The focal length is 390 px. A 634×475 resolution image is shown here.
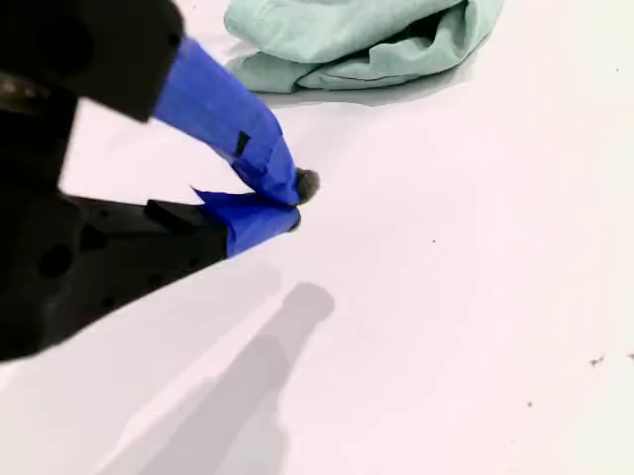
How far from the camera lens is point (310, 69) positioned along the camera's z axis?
0.168 m

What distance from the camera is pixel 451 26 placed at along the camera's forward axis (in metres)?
0.150

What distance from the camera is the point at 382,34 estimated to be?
154 millimetres

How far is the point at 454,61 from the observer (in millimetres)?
150

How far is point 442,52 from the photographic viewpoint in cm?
14.6
